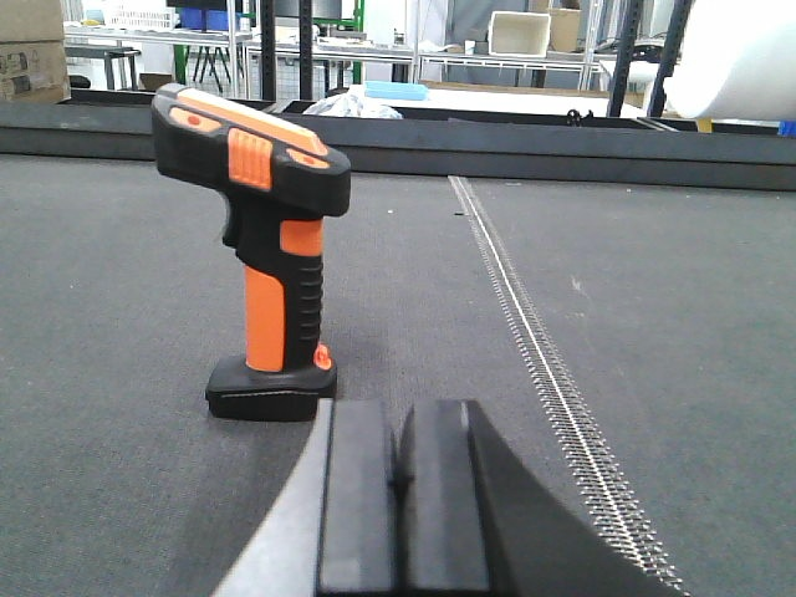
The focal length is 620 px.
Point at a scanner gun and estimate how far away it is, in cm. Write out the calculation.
Location: (264, 249)
Edges: (251, 108), (251, 419)
Apparent size = 419 - 108 = 311 px
True size ≈ 17.4 cm
Distance from the camera = focal length · true size / apparent size = 620 · 17.4 / 311 = 34.7 cm
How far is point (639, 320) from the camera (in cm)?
52.3
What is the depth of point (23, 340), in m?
0.44
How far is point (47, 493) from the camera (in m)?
0.30
